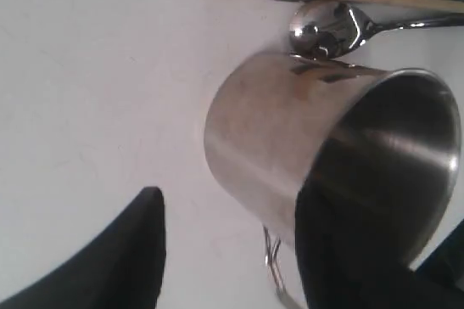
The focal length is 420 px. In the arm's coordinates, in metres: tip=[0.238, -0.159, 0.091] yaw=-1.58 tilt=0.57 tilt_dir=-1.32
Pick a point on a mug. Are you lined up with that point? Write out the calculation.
Mug: pixel (294, 143)
Spot straight below the gripper: (137, 146)
Offset right in the picture ≈ 0.035 m
Offset up in the picture ≈ 0.012 m
Picture right, in the arm's axes = (cos(yaw), sin(yaw)) = (cos(-1.58), sin(-1.58)) = (-0.009, -1.000)
Picture up, in the arm's axes = (-sin(yaw), cos(yaw)) = (1.000, -0.009)
Move = offset right × picture right + offset up × picture up = 0.035 × (-0.009, -1.000) + 0.012 × (1.000, -0.009) = (0.012, -0.035) m
Target = tip + move = (0.238, -0.159) + (0.012, -0.035) = (0.250, -0.194) m
Length of the move = √(0.012² + (-0.035)²) = 0.037 m
Lined up (within 0.02 m)? 0.037 ≥ 0.02, so no
